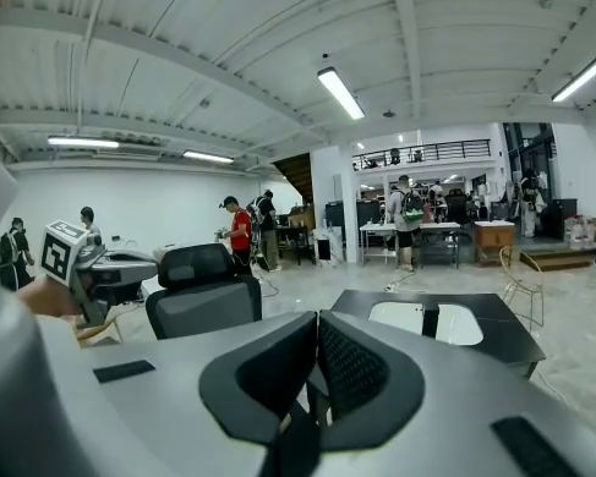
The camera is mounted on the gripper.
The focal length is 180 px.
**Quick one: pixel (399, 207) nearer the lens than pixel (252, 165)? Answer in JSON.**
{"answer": true}

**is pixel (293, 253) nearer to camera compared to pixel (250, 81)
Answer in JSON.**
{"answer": false}

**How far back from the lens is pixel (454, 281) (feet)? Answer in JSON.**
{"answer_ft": 7.2}

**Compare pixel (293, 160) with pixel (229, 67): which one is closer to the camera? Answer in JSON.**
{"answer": "pixel (229, 67)"}

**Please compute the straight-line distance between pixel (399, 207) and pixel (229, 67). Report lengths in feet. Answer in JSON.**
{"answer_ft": 10.2}

